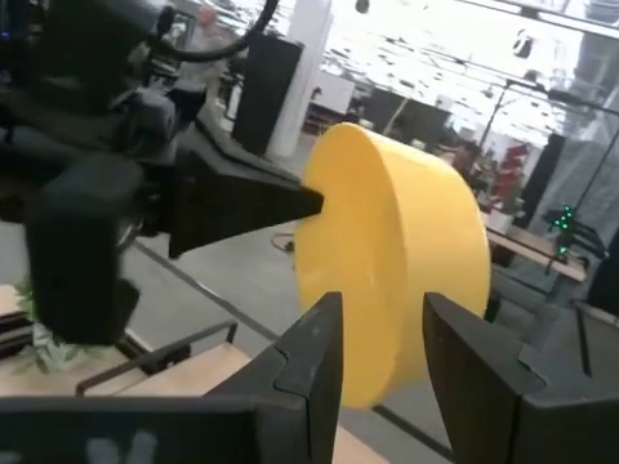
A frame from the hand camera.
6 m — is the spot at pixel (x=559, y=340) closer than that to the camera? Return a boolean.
True
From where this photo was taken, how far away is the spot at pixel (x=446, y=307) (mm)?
About 92 mm.
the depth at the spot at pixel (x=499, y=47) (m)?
About 4.212 m.
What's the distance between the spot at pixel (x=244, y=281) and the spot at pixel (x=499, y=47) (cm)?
About 356.2 cm.
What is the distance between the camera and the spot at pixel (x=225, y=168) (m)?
About 0.198 m.
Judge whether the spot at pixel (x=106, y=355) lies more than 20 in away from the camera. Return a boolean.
True
